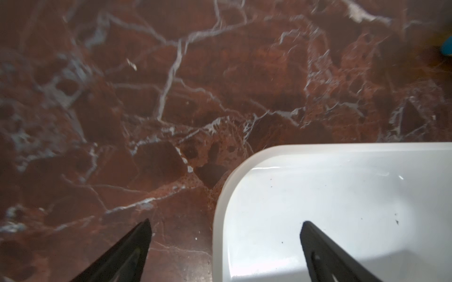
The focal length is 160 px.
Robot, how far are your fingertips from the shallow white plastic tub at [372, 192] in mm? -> 189 millimetres.
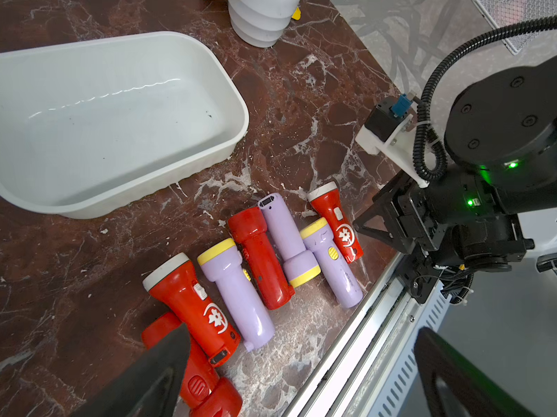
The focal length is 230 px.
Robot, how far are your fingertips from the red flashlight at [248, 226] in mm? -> 206 millimetres.
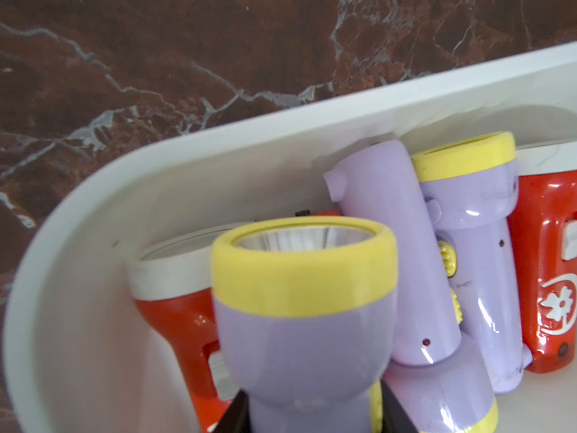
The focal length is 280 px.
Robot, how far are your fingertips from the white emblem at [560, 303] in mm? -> 137 millimetres.
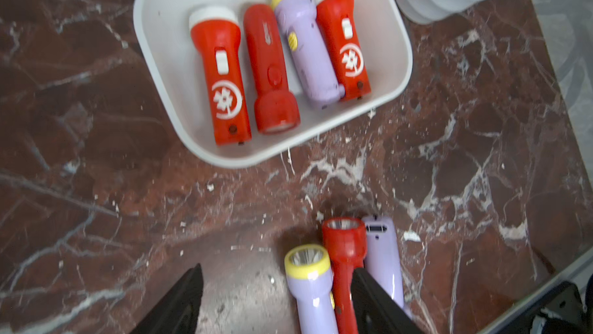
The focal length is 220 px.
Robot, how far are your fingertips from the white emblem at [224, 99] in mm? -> 156 millimetres.
